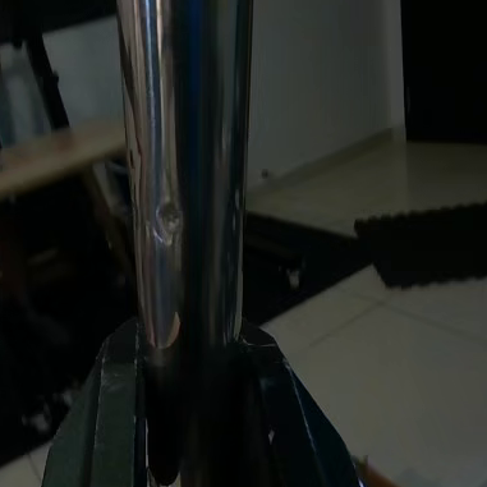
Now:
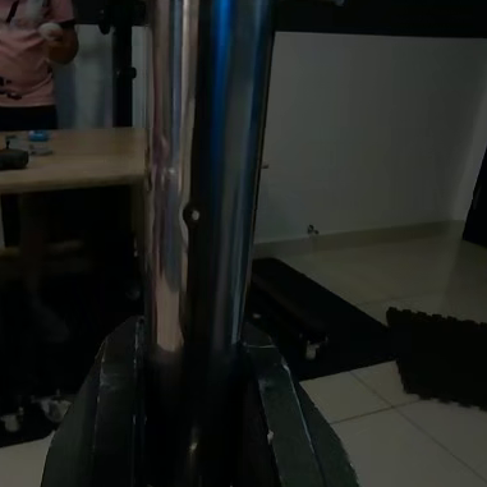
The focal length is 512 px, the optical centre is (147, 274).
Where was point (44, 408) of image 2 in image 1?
[67, 401]
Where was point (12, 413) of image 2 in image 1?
[39, 413]
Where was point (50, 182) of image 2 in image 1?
[7, 188]
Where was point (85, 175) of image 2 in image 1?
[36, 174]
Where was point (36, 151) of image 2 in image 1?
out of view
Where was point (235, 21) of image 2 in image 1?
on the gripper
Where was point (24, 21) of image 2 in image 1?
out of view
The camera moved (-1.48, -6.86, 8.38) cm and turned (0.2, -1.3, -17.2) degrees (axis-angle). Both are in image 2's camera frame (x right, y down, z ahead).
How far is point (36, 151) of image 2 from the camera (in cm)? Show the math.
In image 1: out of view, so can't triangulate
Depth by eye ≈ 111.9 cm
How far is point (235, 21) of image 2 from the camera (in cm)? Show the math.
In image 1: it moves with the camera, so can't triangulate
Depth by eye ≈ 6.5 cm
